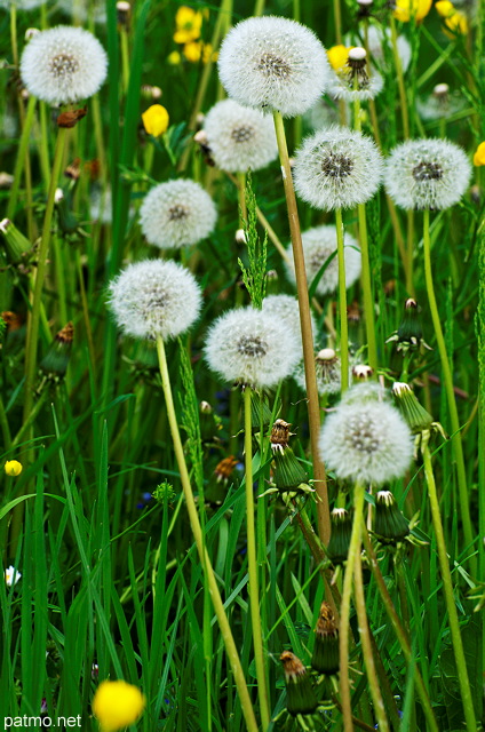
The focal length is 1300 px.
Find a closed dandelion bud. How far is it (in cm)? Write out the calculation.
Position in the image: (326, 642)
Edge pixels: (326, 603), (326, 674)
Span in pixels = 674 − 603 = 71 px
Physical span ≈ 3.0 cm
Depth = focal length × physical span ÷ span in pixels = 1300 × 3.0 ÷ 71 = 54.9 cm
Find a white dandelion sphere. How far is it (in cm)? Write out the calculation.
Position in the image: (273, 65)
Edge pixels: (221, 48), (326, 81)
Span in pixels = √((326 − 221)² + (81 − 48)²) = 110 px
Physical span ≈ 5.6 cm
Depth = focal length × physical span ÷ span in pixels = 1300 × 5.6 ÷ 110 = 66.2 cm
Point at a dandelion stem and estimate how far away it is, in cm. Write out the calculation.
Position in the image: (304, 335)
Edge pixels: (277, 112), (325, 541)
Span in pixels = √((325 − 277)² + (541 − 112)²) = 432 px
Physical span ≈ 20.7 cm
Depth = focal length × physical span ÷ span in pixels = 1300 × 20.7 ÷ 432 = 62.3 cm
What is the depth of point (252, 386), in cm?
62.7
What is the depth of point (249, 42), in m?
0.669
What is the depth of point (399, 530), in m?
0.580
